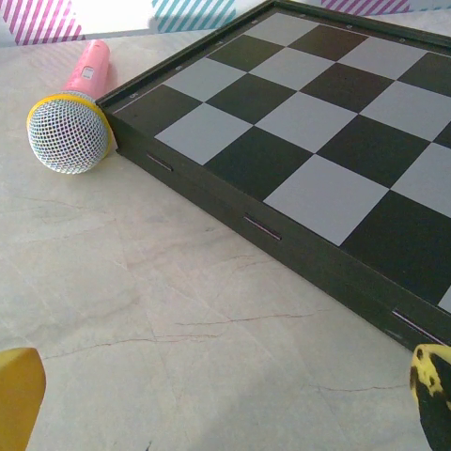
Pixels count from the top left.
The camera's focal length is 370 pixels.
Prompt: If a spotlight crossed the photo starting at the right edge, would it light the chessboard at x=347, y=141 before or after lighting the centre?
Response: before

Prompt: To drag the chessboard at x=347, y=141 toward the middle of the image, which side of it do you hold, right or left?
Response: left

